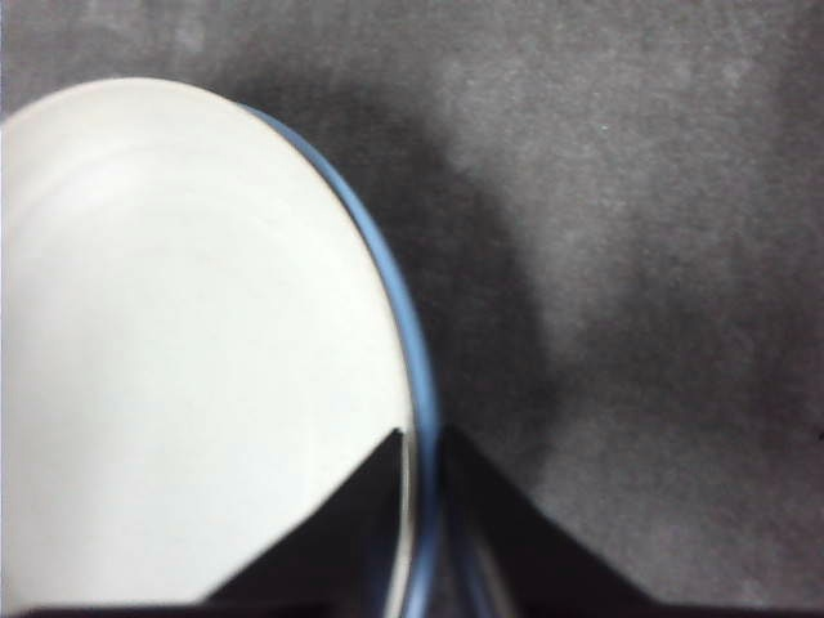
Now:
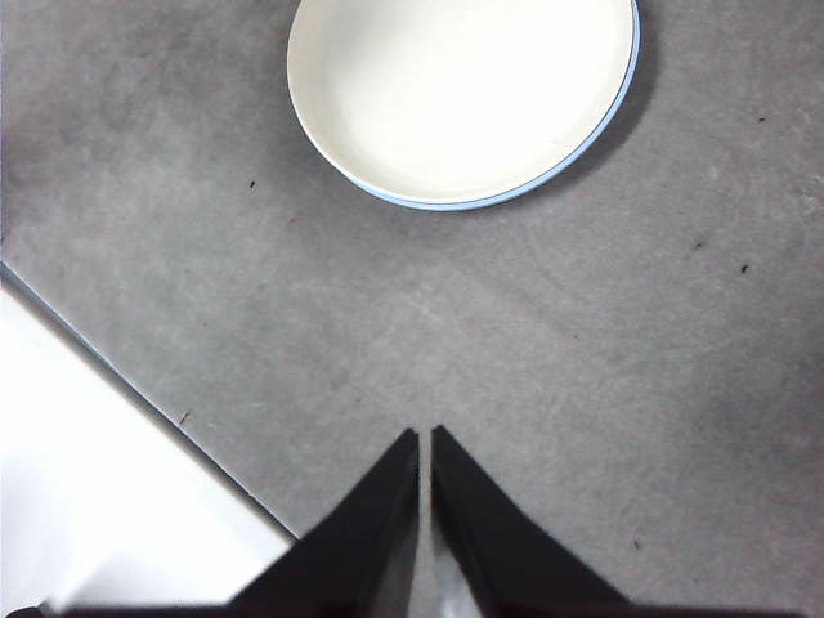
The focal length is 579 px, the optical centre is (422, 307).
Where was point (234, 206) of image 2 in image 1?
out of view
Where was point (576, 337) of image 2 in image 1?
out of view
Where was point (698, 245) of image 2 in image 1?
out of view
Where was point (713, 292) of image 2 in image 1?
out of view
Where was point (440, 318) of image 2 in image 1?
out of view
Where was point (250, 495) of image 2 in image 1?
out of view
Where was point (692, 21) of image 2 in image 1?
[567, 215]
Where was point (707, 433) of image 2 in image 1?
out of view
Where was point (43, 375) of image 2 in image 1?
out of view
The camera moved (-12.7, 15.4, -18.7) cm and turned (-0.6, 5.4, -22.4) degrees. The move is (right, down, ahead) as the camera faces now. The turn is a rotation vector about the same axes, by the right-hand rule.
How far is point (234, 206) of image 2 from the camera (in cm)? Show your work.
Same point in image 1: out of view, so can't triangulate
Depth by eye ≈ 39.2 cm
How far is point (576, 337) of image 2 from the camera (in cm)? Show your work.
Same point in image 1: out of view, so can't triangulate
Depth by eye ≈ 31.1 cm
